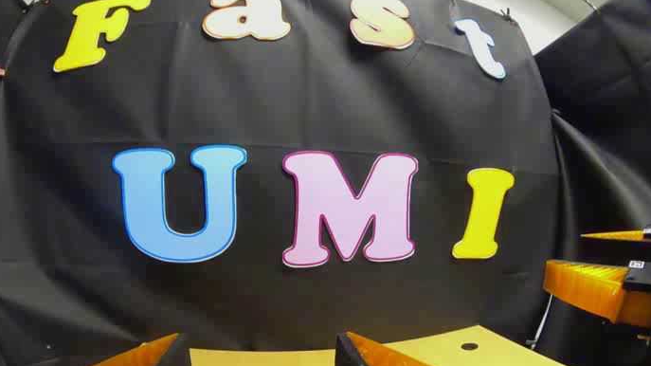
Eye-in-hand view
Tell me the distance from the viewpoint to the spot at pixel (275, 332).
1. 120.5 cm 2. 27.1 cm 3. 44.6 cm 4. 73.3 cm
4
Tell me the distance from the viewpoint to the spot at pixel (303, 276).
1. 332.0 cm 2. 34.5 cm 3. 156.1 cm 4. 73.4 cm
4
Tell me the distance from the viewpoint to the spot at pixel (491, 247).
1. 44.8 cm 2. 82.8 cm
2
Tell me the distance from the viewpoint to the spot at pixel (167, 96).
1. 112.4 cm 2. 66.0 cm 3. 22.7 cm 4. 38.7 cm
2
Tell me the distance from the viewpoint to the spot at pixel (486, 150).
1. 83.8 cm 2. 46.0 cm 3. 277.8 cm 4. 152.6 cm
1
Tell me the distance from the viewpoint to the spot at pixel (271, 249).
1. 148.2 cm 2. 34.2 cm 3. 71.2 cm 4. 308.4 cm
3
